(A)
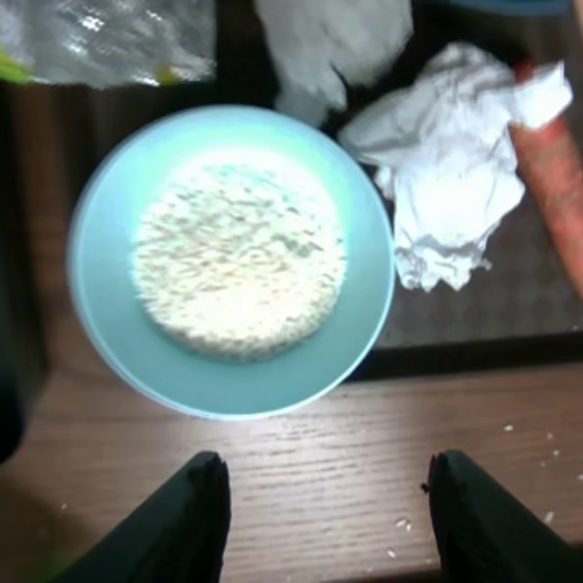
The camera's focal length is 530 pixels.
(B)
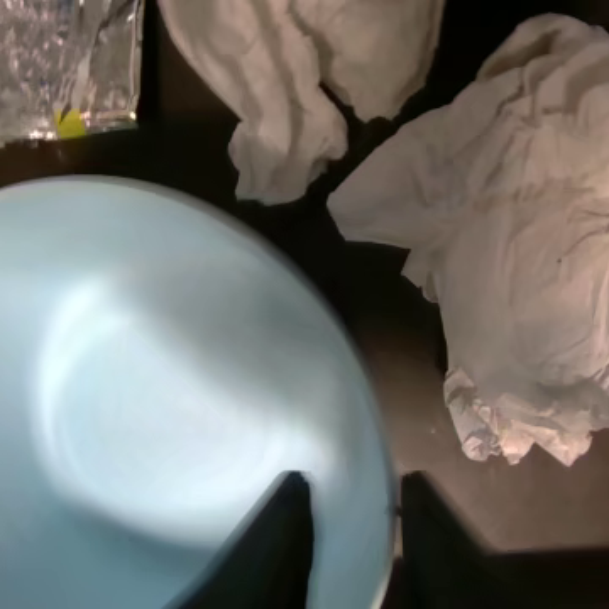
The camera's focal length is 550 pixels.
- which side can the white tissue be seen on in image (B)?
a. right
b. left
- a. right
